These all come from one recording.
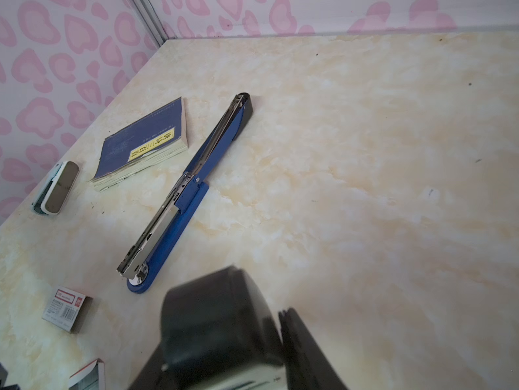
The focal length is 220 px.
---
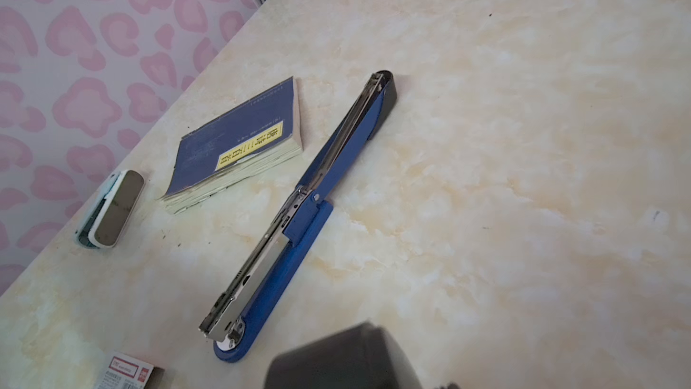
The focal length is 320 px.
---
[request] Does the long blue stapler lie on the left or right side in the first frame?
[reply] left
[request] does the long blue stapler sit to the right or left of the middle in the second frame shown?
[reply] left
